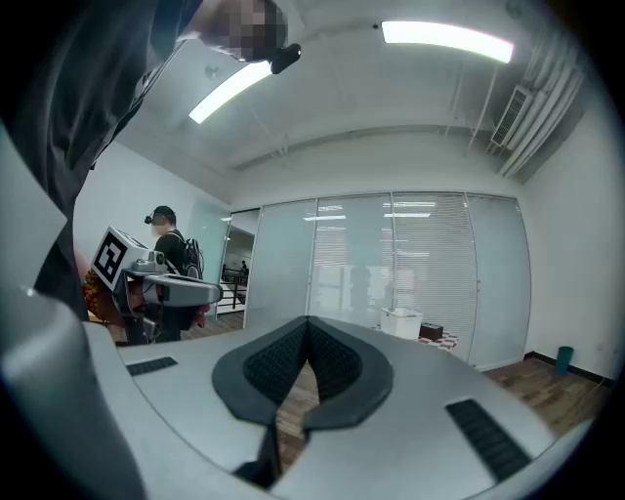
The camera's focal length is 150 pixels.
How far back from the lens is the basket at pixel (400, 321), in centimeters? 98
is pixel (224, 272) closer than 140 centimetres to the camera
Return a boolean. False
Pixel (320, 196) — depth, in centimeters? 228
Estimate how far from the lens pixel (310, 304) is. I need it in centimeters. 199
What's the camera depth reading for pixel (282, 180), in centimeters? 272
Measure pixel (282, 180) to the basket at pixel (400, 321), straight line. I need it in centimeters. 286
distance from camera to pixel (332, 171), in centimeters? 232
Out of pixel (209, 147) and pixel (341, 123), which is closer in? pixel (341, 123)
